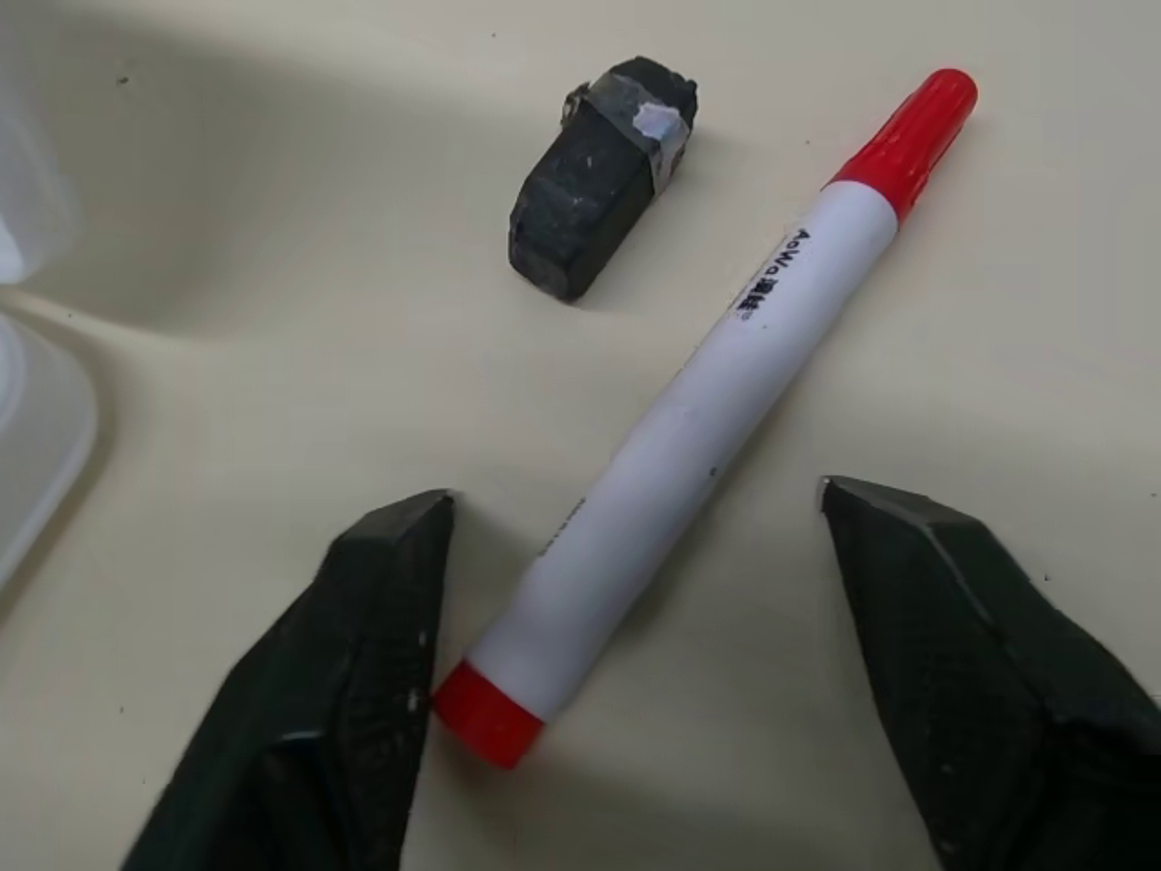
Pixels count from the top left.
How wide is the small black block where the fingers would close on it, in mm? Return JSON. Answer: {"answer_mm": 18}
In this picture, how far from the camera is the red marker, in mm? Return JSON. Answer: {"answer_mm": 95}
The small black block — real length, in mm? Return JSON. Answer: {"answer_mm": 38}
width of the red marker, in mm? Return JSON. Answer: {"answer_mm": 13}
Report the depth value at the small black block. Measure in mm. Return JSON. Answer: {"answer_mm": 101}
